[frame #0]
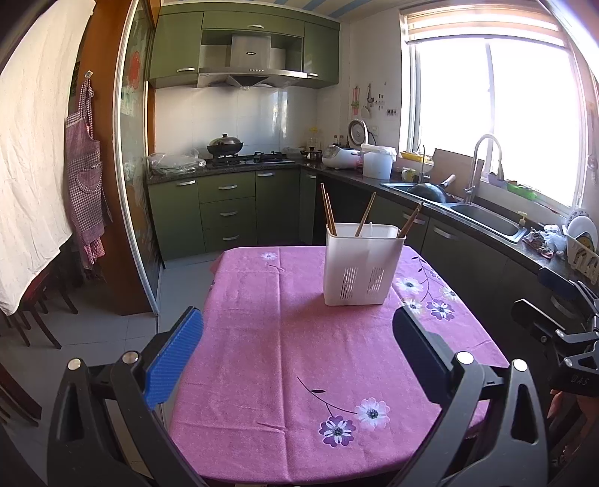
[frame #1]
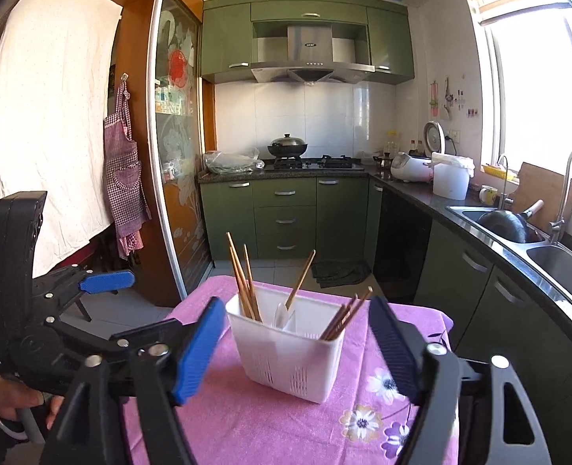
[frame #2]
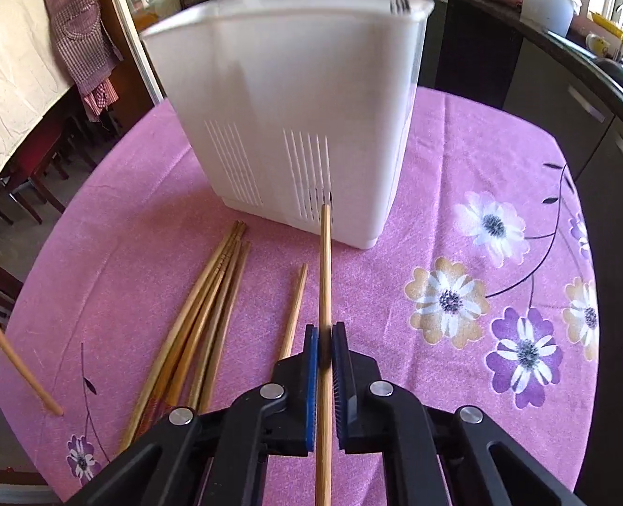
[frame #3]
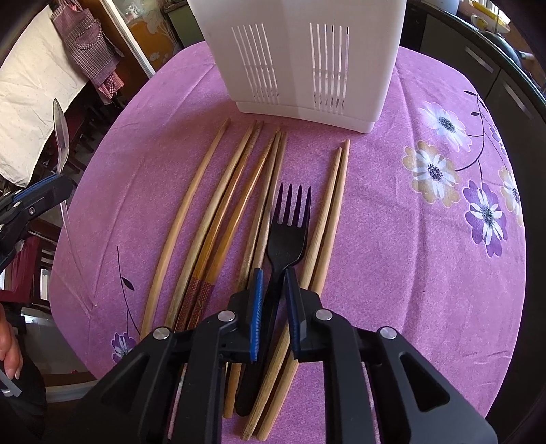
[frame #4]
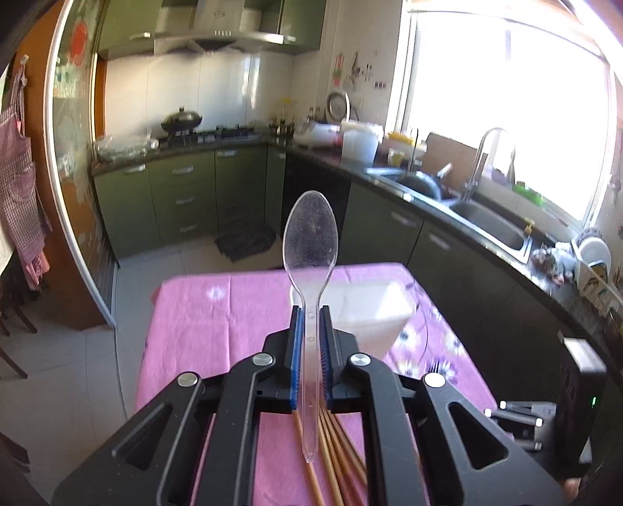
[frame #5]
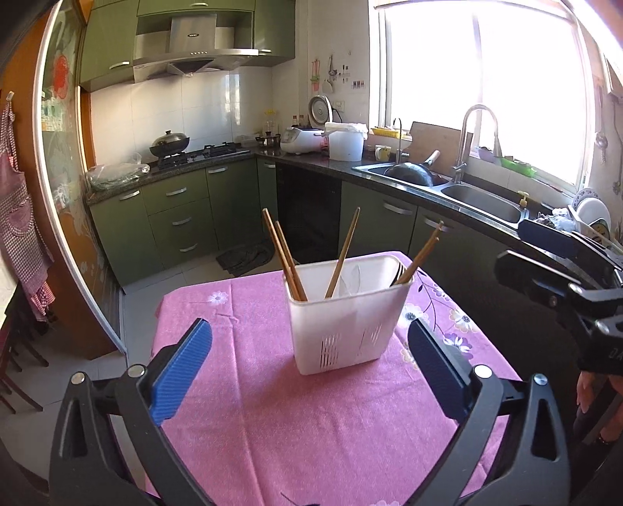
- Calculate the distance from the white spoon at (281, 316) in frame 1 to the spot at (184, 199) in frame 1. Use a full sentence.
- The actual distance between the white spoon at (281, 316) in frame 1 and the spot at (184, 199) in frame 1 is close to 4.8 feet.
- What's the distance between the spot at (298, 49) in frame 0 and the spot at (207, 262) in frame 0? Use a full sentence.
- The spot at (207, 262) in frame 0 lies at a distance from the spot at (298, 49) in frame 0 of about 7.2 feet.
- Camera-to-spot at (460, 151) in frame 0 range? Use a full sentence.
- The spot at (460, 151) in frame 0 lies at roughly 3.9 feet from the camera.
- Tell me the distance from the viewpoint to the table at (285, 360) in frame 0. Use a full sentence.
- The distance between the camera and the table at (285, 360) in frame 0 comes out to 1.1 feet.
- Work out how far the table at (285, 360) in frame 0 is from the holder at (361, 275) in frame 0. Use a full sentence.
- The segment joining the table at (285, 360) in frame 0 and the holder at (361, 275) in frame 0 has a length of 0.7 feet.
